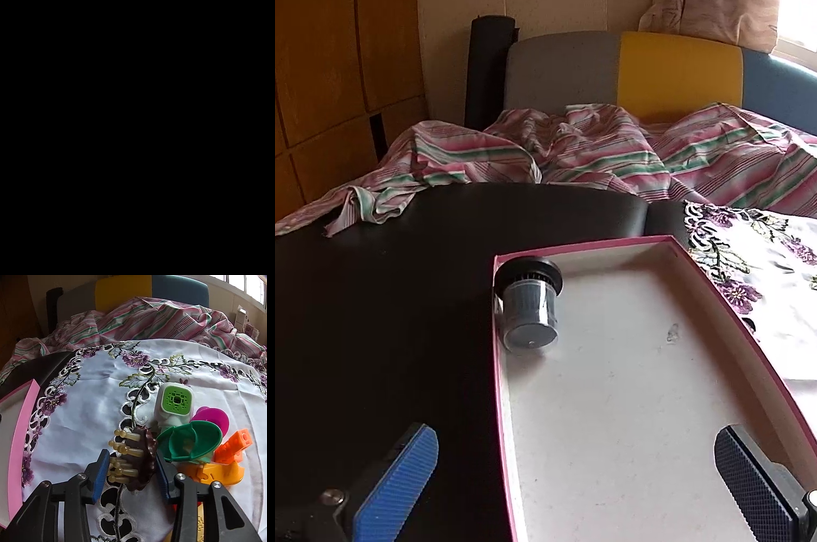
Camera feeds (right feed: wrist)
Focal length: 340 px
> in the picture how much farther away the rumpled striped sheet at (x=633, y=160) is than the grey cylindrical filter at (x=528, y=303)
[inches] Tell me briefly.
Estimated 16.4 in.
> What is the depth separation between the pink-edged white tray at (x=650, y=409) and point (x=616, y=188), the farther of the two, in inches? Tell me briefly.
by 15.3 in
> Is the separation between point (x=416, y=321) and the camera under 30 in? Write 1 for yes and 0 for no.
1
> For this image, determine the depth of point (x=737, y=184). [inches] Tell me briefly.
Roughly 24.3 in from the viewpoint.
> Which one is closer up, point (x=550, y=127) or point (x=450, y=135)? Tell me briefly.
Pretty sure it's point (x=450, y=135).
> How far is the pink-edged white tray at (x=650, y=409) from the rumpled striped sheet at (x=633, y=160), in inches? Tell me briefly.
The distance is about 22.7 in.
> Give me the range from the camera to point (x=563, y=533). [inches] Tell me briefly.
I'd estimate 5.6 in.
